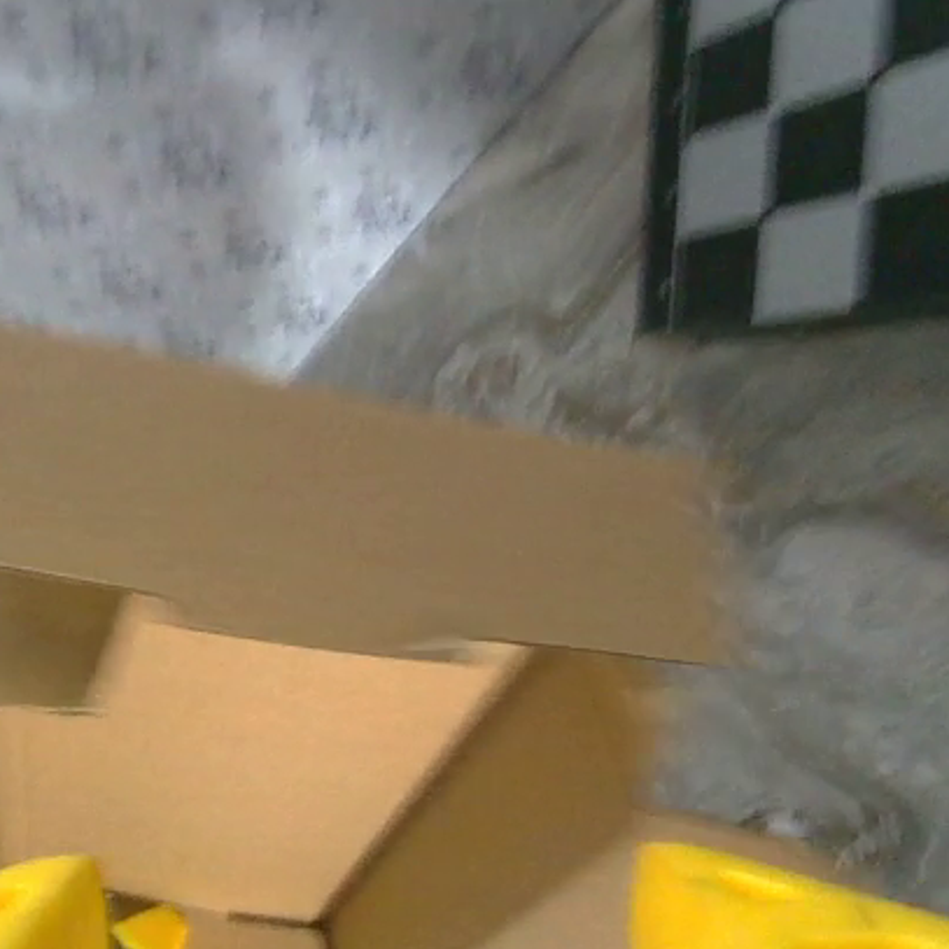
Dragging the checkered board near x=877, y=152 to the right in the image: away from the centre or toward the centre?
(A) away from the centre (B) toward the centre
A

To grab the cardboard near x=194, y=665, should the gripper move toward the left or right side of the image?
(A) right (B) left
B

